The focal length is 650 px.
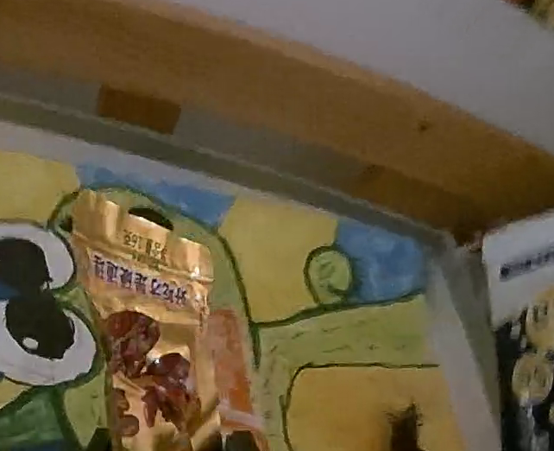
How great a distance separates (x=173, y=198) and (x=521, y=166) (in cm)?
27.1

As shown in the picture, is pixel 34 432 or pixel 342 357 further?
pixel 342 357

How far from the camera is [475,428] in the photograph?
0.338 metres

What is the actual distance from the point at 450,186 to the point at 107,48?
256 millimetres

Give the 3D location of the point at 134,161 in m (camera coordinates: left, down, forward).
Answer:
(0.077, -0.035, 0.343)

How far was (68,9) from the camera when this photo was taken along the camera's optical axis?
12.67 inches

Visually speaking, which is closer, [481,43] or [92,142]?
[92,142]

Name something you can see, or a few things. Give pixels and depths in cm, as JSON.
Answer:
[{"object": "wooden rail", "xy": [81, 29], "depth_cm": 33.0}]

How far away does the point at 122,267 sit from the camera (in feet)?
0.480

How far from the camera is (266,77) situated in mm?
377

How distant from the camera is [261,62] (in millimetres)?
371

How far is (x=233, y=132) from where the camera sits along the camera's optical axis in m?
0.391

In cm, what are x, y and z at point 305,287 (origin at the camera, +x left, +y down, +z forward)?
(-1.6, 3.5, 36.2)

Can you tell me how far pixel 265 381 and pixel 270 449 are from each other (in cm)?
3.7

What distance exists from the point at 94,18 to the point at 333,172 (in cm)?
18.3

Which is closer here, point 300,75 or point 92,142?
point 92,142

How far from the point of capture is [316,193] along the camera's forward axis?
0.386 m

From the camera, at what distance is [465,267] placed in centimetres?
41.0
